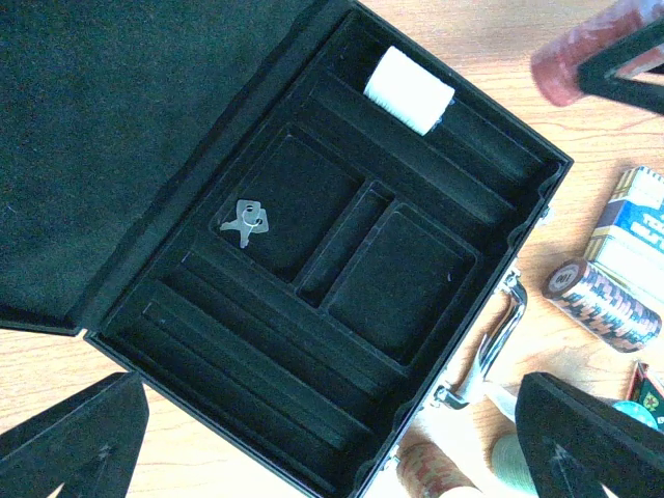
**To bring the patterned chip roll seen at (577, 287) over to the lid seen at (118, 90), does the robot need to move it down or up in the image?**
up

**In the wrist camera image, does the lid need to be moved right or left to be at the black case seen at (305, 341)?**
right

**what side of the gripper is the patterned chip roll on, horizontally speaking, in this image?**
right

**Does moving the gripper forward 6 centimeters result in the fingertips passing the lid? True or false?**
false

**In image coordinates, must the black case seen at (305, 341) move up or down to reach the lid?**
up

